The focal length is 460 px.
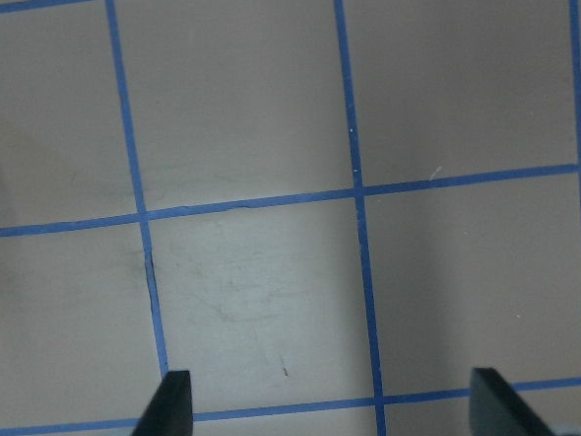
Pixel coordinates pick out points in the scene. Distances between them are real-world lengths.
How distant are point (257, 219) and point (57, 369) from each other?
0.291m

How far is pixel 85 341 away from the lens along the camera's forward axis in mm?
524

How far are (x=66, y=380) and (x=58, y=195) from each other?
0.214 metres

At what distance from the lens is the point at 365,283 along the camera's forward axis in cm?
50.6

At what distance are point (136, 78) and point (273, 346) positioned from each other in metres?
0.331

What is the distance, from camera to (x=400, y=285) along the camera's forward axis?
1.658 feet

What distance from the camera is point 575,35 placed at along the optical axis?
469 millimetres

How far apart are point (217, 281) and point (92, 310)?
0.147 m

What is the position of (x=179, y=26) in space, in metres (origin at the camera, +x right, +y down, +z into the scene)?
(-0.117, -0.203, 0.482)

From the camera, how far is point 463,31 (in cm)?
47.2

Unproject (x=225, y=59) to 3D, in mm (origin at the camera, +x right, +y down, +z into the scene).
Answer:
(-70, -168, 484)

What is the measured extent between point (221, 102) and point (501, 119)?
300mm

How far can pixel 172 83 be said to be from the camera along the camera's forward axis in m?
0.489

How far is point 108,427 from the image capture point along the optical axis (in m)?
0.535

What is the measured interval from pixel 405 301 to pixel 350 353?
8.6cm

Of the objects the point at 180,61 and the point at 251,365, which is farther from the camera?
the point at 251,365

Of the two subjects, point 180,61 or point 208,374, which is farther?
point 208,374

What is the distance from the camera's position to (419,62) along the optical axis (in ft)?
1.567

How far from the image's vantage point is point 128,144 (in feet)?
1.632

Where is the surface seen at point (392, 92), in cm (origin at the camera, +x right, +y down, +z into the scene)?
(10.8, -13.4, 48.2)
